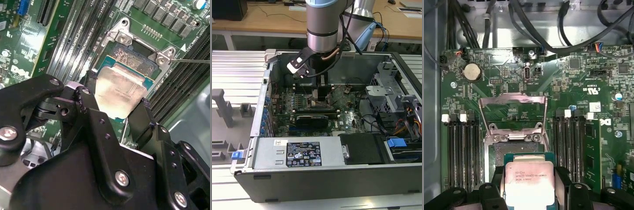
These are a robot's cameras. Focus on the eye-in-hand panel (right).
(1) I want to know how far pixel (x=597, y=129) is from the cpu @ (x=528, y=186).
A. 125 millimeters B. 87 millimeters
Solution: B.
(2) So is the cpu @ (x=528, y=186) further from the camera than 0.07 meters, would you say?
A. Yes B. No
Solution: A.
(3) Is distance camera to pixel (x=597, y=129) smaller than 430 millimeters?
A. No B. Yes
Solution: B.
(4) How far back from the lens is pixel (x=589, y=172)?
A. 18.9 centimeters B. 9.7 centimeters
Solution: A.
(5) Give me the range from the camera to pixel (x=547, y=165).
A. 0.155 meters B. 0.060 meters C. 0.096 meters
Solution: A.
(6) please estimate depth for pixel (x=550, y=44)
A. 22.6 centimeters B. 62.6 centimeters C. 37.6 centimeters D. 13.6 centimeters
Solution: A.
